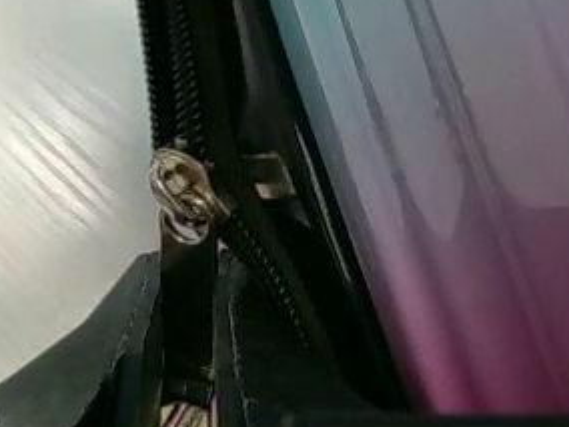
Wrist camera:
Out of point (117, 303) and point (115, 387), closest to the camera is point (115, 387).
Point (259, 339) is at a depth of 10 cm.
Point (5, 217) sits 23 cm from the camera.
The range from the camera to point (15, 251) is 23 cm.
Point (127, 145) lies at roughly 24 cm from the camera.
